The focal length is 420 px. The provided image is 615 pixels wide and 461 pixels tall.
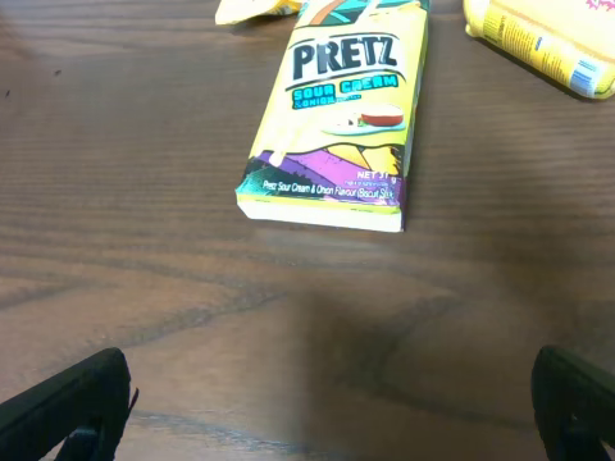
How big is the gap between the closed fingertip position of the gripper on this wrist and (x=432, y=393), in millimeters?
87

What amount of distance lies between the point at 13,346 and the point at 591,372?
9.30 inches

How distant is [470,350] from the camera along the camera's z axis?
0.17 m

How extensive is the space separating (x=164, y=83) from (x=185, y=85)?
15 mm

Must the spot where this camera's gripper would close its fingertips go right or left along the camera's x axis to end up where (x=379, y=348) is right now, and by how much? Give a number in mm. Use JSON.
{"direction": "right", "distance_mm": 27}

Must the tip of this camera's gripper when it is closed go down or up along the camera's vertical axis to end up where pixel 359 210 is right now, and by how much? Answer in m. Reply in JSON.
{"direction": "up", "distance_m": 0.043}

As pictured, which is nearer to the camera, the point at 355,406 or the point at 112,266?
the point at 355,406

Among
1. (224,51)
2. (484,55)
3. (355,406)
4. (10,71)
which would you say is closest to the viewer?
(355,406)

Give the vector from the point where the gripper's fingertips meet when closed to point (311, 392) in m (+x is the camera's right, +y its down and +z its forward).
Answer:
(-0.002, 0.032, 0.076)

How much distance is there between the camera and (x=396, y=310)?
18.1 centimetres

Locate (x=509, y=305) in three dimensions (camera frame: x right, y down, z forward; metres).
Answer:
(0.086, 0.032, 0.173)

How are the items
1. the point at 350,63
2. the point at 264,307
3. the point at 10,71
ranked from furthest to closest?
1. the point at 10,71
2. the point at 350,63
3. the point at 264,307

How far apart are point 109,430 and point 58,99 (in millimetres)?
268

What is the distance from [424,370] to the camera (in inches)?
6.58

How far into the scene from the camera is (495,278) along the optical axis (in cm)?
17.9

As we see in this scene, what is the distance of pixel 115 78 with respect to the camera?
28.7 centimetres

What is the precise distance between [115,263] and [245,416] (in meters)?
0.10

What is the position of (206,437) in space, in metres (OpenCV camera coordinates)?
(-0.041, 0.084, 0.170)

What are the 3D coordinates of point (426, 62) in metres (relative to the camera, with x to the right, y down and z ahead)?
(0.072, -0.101, 0.246)

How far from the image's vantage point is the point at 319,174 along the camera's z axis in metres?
0.19

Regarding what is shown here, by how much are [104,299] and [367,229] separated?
0.438 ft

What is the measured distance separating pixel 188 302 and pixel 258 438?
69 millimetres

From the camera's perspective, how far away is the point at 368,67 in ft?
0.69

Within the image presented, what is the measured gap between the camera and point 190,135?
25.1cm

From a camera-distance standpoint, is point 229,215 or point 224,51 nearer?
point 229,215

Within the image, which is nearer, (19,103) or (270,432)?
(270,432)

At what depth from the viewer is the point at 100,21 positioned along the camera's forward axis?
0.32 m
